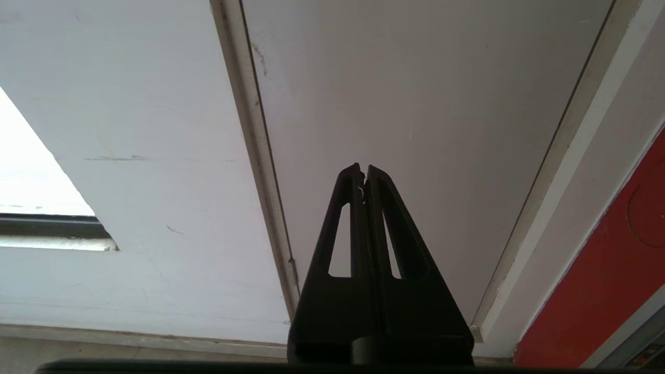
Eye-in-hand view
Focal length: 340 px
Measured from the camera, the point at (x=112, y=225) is 0.79 m away.
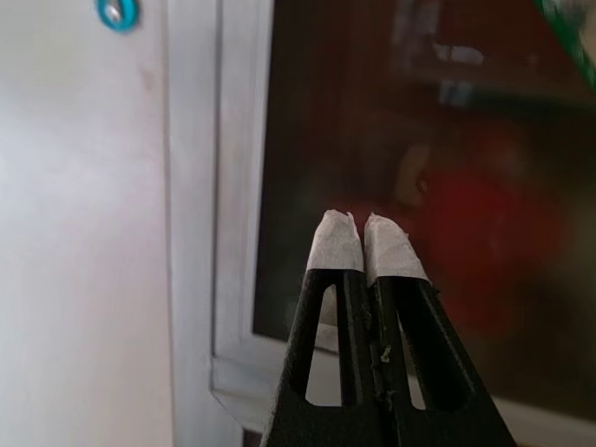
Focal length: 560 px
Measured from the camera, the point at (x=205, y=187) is 0.43 m away.
